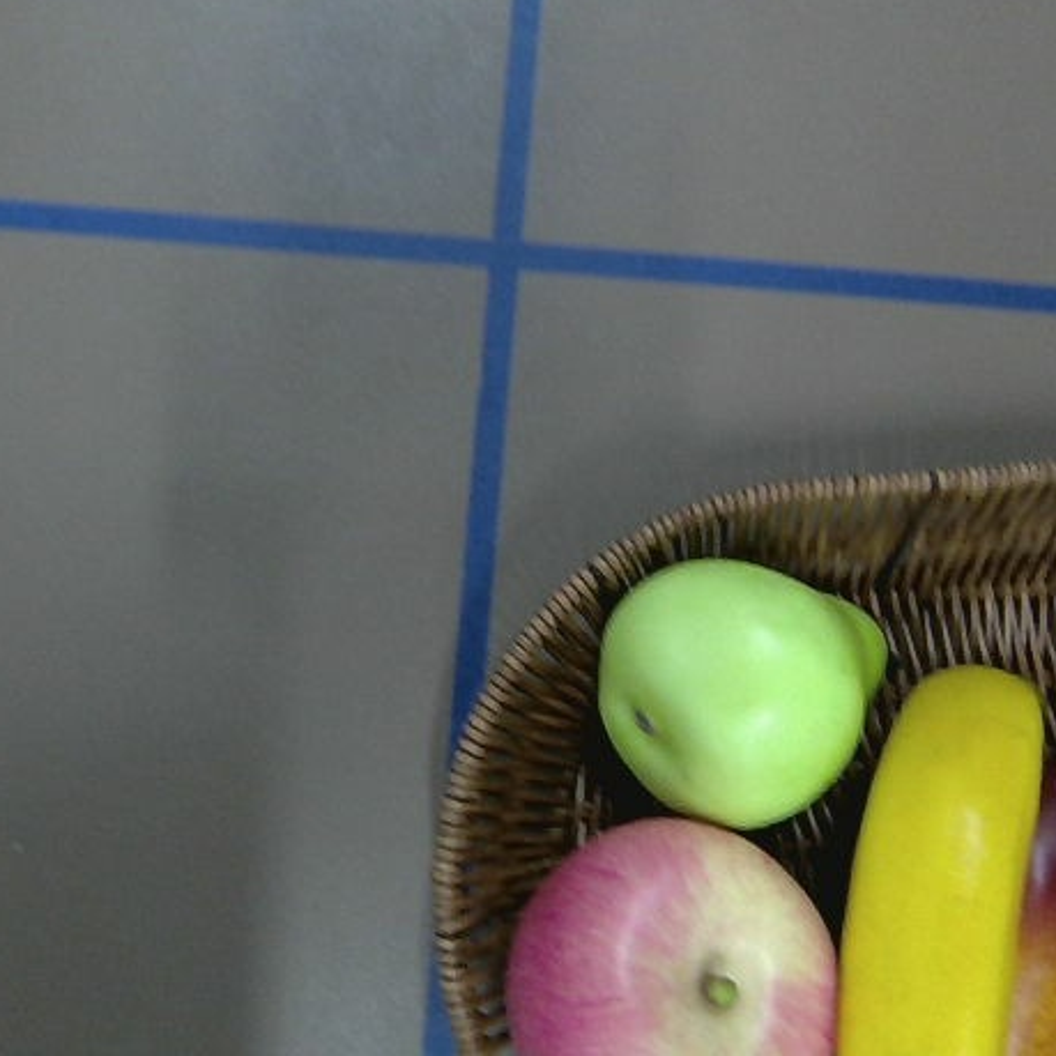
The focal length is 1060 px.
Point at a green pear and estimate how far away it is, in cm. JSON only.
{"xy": [728, 689], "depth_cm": 26.8}
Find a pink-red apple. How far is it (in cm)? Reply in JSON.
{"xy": [670, 953], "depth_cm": 25.5}
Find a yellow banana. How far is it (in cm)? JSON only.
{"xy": [932, 873], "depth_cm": 25.9}
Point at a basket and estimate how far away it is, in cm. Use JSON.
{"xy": [762, 514], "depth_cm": 30.7}
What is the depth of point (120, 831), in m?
0.330
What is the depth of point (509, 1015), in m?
0.277
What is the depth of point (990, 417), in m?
0.359
